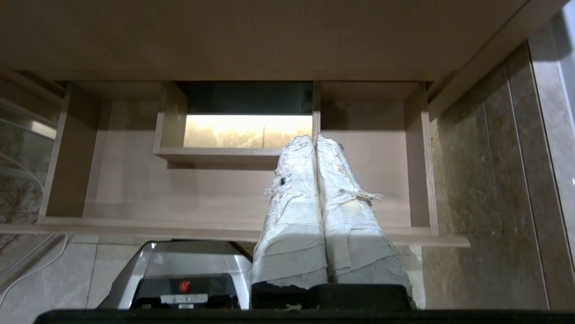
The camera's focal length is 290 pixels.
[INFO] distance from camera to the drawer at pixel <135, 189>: 83.5 centimeters
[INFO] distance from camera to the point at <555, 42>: 54.1 centimeters
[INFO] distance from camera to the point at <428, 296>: 96.4 centimeters
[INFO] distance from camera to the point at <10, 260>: 101.3 centimeters
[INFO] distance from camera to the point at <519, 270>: 57.0 centimeters
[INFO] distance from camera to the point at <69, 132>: 77.1 centimeters
